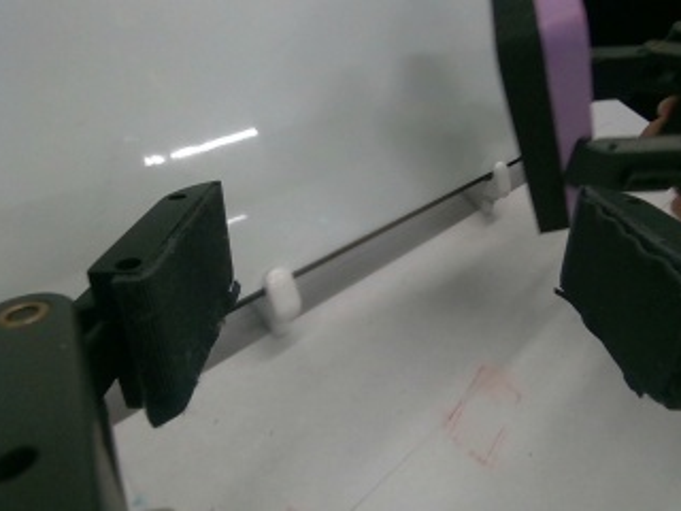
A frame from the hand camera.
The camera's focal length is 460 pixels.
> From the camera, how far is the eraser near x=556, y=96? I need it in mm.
Approximately 155mm
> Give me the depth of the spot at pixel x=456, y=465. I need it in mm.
Approximately 196mm
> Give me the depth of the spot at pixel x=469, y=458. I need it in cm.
Approximately 20.0cm
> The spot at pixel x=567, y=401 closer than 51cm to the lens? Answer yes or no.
Yes
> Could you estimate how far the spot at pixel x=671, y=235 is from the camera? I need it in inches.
Approximately 3.0in
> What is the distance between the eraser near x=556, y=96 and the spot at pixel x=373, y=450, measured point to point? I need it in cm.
Approximately 15.4cm
